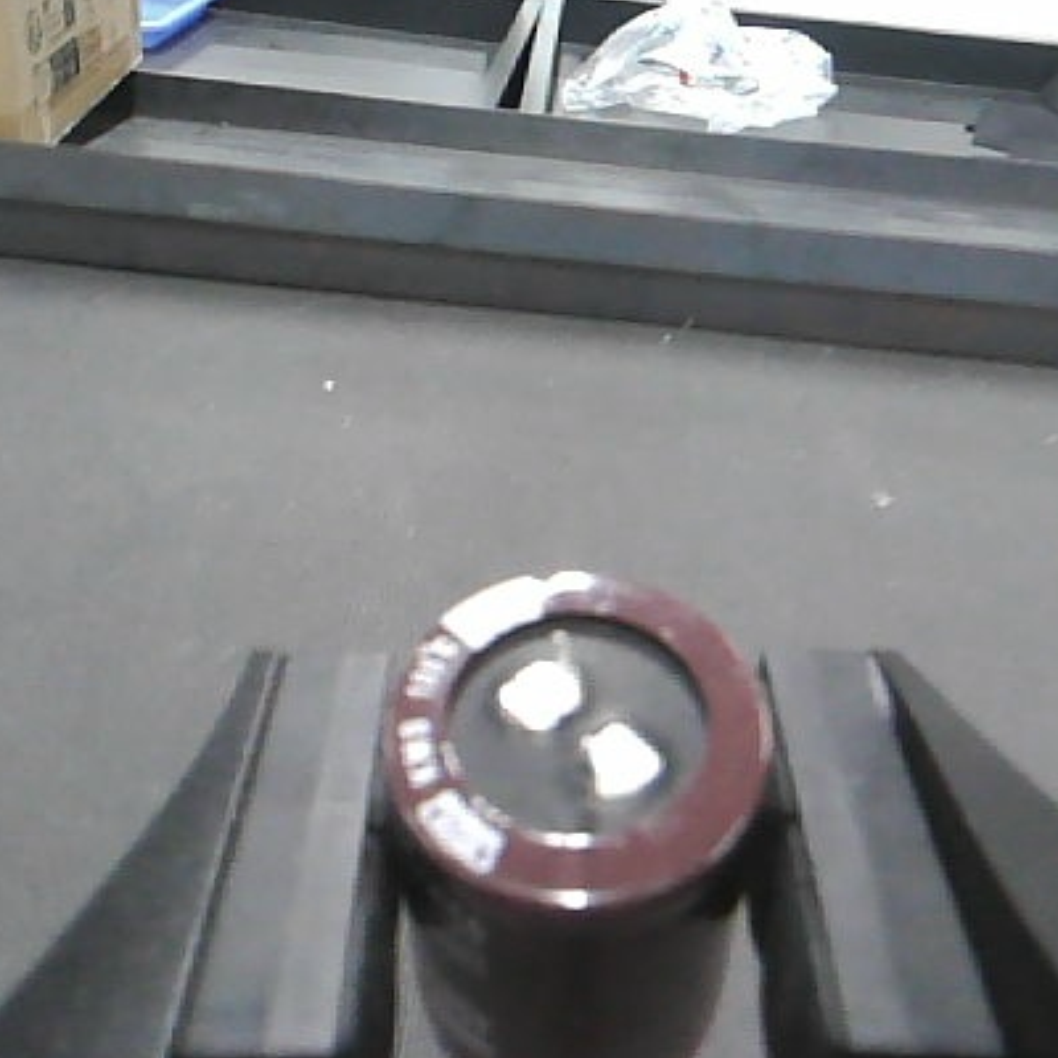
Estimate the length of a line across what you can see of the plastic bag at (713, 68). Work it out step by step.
True size: about 26.8 cm
Edge pixels: (596, 53), (832, 84)
Size in pixels = sqrt((832 - 596)^2 + (84 - 53)^2) = 238 px
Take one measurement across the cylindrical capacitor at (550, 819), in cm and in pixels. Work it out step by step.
True size: about 2.6 cm
Edge pixels: (395, 819), (752, 819)
Size in pixels = 752 - 395 = 357 px
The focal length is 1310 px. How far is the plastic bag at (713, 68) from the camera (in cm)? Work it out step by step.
Distance = focal length * true size / size in pixels = 1310 * 26.8 / 238 = 147.5 cm
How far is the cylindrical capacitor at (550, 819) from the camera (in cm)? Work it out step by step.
Distance = focal length * true size / size in pixels = 1310 * 2.6 / 357 = 9.5 cm
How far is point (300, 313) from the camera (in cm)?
79.3
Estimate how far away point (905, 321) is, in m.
0.831
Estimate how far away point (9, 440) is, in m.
0.651
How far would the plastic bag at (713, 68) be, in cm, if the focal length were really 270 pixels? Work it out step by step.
Distance = focal length * true size / size in pixels = 270 * 26.8 / 238 = 30.4 cm
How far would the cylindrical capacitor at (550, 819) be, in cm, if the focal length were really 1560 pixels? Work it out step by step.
Distance = focal length * true size / size in pixels = 1560 * 2.6 / 357 = 11.4 cm
